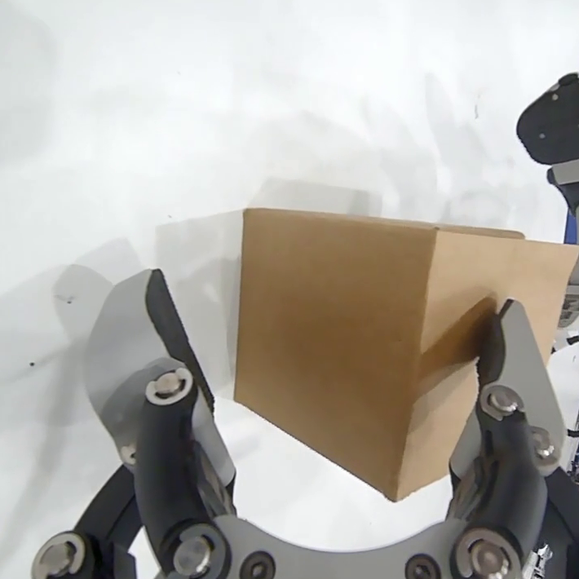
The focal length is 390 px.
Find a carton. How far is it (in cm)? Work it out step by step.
Location: (326, 348)
Opposite edges: (385, 495), (411, 221)
Apparent size = √((411 − 385)² + (495 − 221)²) = 275 px
Actual size ≈ 8.3 cm
Depth = focal length × actual size / apparent size = 390 × 8.3 / 275 = 11.8 cm
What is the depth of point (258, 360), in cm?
15.3
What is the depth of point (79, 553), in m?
0.068
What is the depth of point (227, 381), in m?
0.162
